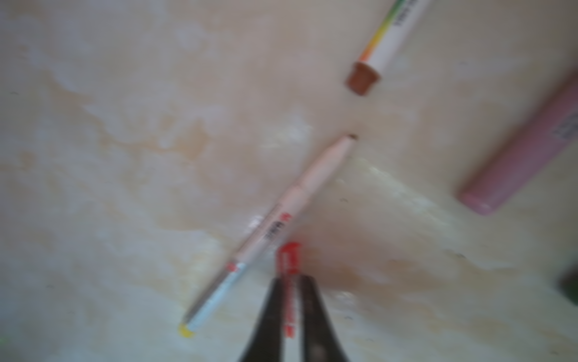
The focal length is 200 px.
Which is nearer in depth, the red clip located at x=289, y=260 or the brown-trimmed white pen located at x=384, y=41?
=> brown-trimmed white pen
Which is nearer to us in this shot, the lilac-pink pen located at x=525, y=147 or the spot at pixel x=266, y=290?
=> lilac-pink pen located at x=525, y=147
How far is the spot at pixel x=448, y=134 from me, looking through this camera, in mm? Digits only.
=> 79
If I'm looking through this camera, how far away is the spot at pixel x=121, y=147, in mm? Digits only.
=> 108
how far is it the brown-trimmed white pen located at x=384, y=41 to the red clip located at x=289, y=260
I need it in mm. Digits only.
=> 92
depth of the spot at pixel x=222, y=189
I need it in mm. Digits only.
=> 101
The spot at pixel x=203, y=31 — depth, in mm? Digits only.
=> 90
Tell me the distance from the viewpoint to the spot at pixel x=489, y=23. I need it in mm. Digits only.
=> 71
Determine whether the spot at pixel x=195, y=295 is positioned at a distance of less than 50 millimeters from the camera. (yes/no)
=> no
